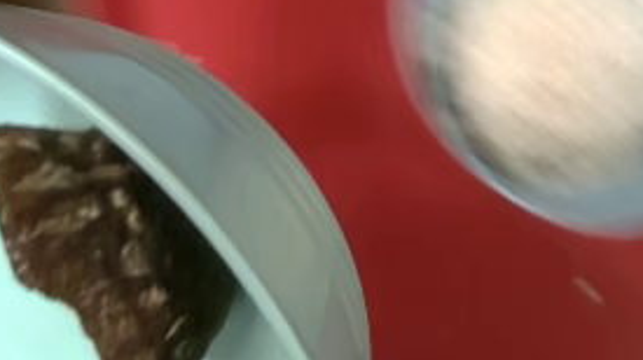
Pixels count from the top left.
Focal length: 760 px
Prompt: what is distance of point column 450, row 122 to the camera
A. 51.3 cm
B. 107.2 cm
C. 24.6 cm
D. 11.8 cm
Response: C

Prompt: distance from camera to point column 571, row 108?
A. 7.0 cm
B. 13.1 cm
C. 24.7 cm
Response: C

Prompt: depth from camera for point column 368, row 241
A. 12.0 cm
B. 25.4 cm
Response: B

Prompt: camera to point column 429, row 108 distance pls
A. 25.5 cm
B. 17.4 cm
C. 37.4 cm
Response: A

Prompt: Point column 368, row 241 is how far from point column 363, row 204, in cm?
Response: 1.3 cm

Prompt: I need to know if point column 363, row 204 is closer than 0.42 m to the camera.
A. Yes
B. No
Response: A

